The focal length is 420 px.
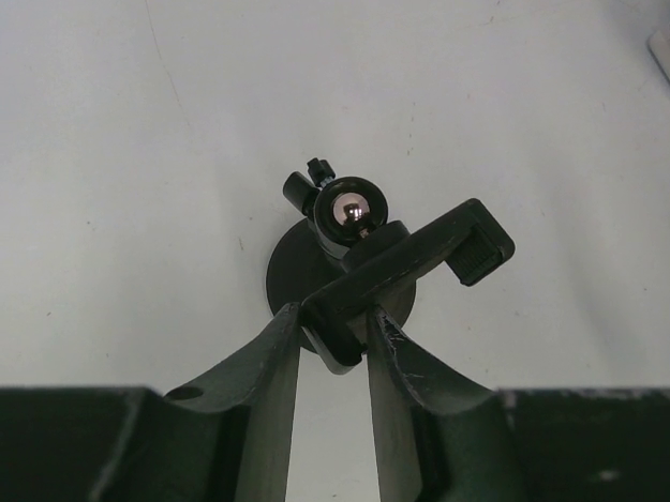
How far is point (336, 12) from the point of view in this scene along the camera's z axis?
1.245ft

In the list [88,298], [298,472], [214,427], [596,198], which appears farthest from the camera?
[596,198]

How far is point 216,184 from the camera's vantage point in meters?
0.340

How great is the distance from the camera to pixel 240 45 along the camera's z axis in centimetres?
37.0

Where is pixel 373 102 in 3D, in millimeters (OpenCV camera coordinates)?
(33, -128, 360)

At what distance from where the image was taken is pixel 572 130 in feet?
1.174

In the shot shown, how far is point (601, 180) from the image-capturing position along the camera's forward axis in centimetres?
34.8

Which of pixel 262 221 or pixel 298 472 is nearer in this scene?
pixel 298 472

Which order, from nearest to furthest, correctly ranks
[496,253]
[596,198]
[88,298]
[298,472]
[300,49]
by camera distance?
1. [496,253]
2. [298,472]
3. [88,298]
4. [596,198]
5. [300,49]

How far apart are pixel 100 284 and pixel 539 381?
0.342 m

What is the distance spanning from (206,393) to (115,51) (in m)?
0.394

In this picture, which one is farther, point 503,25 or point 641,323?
point 503,25

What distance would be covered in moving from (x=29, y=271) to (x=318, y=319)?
298 millimetres

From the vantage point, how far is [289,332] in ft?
0.364

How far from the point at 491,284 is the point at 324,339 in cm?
23.3

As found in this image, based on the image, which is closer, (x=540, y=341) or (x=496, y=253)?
(x=496, y=253)

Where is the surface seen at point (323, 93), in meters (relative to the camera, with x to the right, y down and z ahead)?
(-0.010, -0.135, 0.360)

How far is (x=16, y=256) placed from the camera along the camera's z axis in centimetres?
32.3

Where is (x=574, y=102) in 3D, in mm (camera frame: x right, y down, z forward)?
(210, -131, 364)

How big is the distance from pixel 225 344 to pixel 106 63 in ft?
0.869

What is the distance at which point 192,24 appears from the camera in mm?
373

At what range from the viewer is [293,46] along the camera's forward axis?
370 millimetres

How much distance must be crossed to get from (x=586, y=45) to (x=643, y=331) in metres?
0.257
